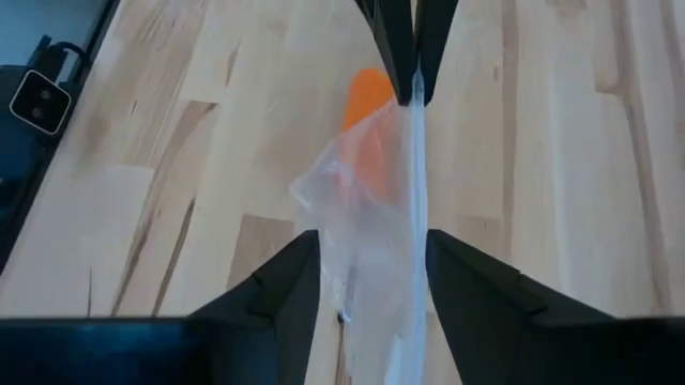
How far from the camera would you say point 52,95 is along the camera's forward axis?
0.301 m

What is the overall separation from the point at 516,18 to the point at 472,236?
0.787 ft

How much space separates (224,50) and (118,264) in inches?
8.72

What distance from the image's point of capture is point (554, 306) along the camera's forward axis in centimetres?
6.1

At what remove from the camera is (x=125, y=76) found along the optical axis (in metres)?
0.338

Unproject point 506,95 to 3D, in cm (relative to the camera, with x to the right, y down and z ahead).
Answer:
(15.8, -9.1, 32.9)

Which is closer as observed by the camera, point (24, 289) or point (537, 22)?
point (24, 289)

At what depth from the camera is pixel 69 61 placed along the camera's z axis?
12.71 inches

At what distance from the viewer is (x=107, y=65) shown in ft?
1.121

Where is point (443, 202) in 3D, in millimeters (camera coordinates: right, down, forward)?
(87, 10, 297)

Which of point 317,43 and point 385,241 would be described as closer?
point 385,241

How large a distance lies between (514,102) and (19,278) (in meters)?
0.452

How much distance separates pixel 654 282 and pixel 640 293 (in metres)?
0.015

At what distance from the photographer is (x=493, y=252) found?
0.283 meters

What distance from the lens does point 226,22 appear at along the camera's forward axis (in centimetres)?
35.7

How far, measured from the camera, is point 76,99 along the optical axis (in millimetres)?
327

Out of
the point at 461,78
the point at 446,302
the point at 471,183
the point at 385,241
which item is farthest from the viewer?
the point at 461,78

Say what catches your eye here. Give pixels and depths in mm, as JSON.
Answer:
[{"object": "bag", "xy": [365, 182], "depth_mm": 274}]
